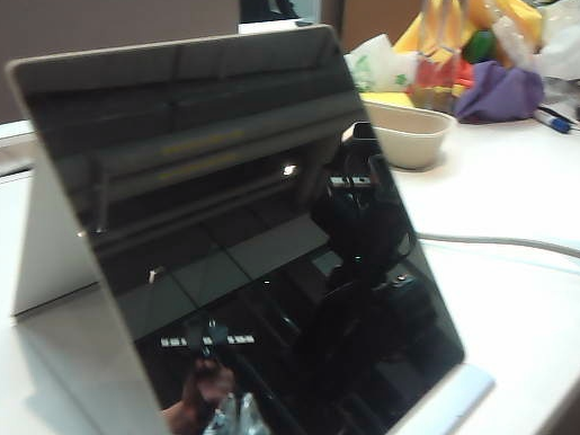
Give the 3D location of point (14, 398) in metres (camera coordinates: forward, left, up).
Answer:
(0.293, 0.157, -0.103)

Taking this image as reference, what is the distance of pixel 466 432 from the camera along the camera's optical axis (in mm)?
286

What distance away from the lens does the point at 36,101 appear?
24.2 cm

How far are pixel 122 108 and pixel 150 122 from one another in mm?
16

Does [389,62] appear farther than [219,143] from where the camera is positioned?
Yes

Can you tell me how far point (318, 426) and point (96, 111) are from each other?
0.670ft

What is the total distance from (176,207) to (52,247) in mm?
89

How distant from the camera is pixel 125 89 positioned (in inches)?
10.53

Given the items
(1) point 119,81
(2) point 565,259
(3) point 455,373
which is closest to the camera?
(1) point 119,81

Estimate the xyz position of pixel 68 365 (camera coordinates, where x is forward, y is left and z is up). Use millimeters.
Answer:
(316, 137, -91)

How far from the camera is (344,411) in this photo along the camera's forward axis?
0.953 feet

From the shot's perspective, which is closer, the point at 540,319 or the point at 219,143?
the point at 219,143

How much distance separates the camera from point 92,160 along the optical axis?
10.13 inches

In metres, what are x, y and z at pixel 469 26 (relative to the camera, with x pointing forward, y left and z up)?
(0.838, -0.291, 0.311)

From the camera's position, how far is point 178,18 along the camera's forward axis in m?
0.777

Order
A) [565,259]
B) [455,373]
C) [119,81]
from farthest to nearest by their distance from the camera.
[565,259], [455,373], [119,81]

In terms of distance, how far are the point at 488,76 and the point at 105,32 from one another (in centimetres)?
56.1

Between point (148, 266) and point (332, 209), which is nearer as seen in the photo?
point (148, 266)

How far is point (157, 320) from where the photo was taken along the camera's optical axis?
27.4cm

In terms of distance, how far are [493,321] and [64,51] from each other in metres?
0.619

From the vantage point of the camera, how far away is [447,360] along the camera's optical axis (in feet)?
1.084

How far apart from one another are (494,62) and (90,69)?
2.252ft

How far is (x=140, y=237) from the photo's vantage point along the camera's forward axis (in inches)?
10.74
